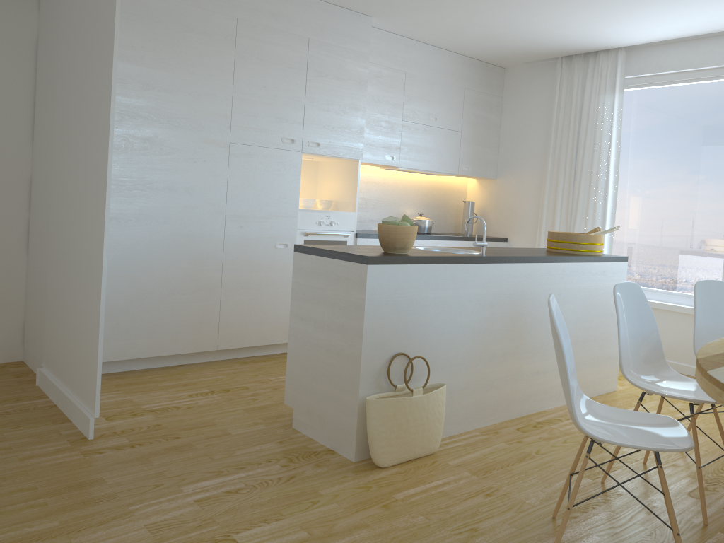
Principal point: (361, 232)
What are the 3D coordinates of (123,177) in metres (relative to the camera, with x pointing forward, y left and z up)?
(3.88, 1.48, 0.34)

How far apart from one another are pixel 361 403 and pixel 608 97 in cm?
399

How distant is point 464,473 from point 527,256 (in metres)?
1.33

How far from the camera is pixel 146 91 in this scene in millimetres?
3926

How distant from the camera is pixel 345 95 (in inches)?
194

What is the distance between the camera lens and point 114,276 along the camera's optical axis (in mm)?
3885

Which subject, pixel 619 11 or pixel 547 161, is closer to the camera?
pixel 619 11

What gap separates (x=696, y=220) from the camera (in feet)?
16.7

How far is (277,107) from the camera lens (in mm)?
4547

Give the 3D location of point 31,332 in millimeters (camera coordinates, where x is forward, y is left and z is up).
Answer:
(3981, 2103, -640)

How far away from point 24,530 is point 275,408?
156 centimetres

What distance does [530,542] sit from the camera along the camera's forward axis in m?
2.27

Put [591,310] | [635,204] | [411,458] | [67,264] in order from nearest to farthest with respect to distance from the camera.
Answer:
1. [411,458]
2. [67,264]
3. [591,310]
4. [635,204]

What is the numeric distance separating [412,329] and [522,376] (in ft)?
3.27

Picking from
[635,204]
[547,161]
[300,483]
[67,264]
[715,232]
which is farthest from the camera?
[547,161]

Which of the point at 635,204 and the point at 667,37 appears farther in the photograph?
the point at 635,204

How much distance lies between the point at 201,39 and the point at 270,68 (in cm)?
55

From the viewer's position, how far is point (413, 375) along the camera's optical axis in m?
3.08

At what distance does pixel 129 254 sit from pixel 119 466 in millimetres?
1600

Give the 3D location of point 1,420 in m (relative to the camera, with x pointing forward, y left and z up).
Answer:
(3.09, 1.78, -0.93)

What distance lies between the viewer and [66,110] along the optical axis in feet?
11.2

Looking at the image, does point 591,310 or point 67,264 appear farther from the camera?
point 591,310

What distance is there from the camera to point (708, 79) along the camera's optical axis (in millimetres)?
5045
